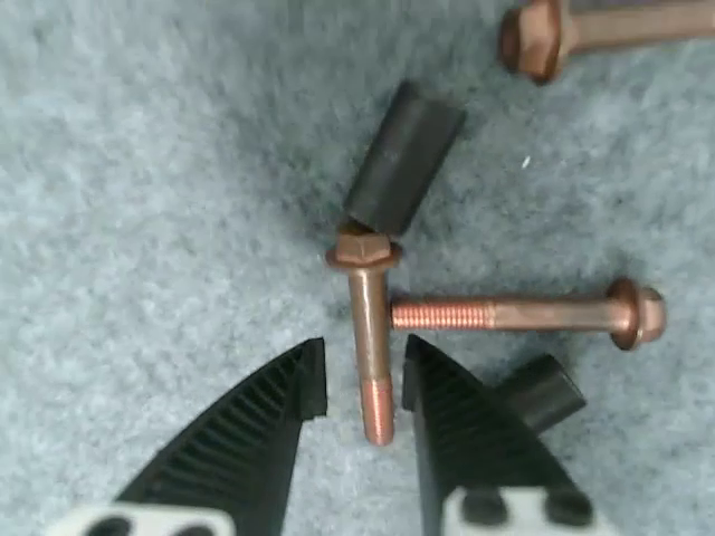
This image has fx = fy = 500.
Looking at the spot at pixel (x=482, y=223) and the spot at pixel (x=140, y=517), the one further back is the spot at pixel (x=482, y=223).
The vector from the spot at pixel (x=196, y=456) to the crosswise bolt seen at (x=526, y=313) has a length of 95mm.
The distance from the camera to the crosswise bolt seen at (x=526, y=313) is 142mm.
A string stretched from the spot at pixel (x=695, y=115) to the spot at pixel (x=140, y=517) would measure 154mm.
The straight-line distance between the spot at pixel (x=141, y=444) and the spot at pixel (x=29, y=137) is 103mm.
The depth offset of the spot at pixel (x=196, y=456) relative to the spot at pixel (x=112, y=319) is -65mm.
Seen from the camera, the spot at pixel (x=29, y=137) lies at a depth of 134mm.
